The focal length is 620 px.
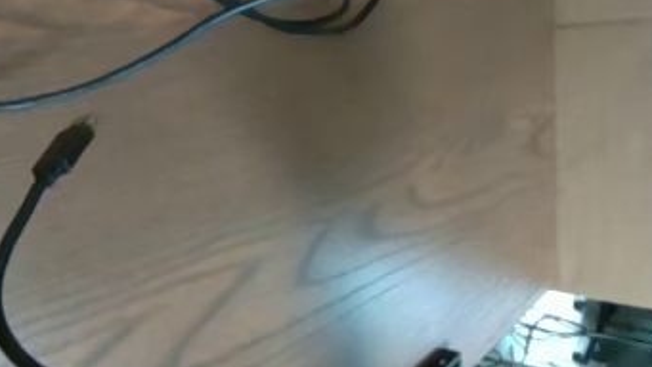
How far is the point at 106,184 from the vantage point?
363mm

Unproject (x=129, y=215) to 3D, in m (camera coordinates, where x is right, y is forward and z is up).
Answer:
(-0.122, 0.377, -0.020)

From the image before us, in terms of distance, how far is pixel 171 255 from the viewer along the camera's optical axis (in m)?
0.405

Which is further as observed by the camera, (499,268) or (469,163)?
(499,268)

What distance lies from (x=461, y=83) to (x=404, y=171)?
0.145 meters

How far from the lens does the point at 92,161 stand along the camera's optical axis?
13.93 inches

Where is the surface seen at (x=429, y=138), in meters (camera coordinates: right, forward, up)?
(0.105, 0.653, 0.046)

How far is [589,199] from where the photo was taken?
0.940 meters

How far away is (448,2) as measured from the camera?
2.170 feet

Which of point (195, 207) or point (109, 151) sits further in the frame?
point (195, 207)

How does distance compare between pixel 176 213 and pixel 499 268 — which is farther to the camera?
pixel 499 268

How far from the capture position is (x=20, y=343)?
0.327 metres

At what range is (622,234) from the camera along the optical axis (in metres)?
0.926

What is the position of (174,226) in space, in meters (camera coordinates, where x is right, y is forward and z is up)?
(-0.101, 0.406, -0.028)

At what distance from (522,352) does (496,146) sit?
2524mm

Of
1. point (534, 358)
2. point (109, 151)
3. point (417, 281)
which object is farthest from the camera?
point (534, 358)

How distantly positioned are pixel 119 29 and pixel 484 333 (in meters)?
0.616

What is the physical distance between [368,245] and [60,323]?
306mm

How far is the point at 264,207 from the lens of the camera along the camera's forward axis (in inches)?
18.52

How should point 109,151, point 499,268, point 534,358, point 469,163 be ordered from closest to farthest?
point 109,151 < point 469,163 < point 499,268 < point 534,358

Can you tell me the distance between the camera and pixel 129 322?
1.256ft

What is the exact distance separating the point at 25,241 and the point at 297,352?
0.259 metres

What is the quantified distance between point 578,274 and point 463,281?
32.7 cm
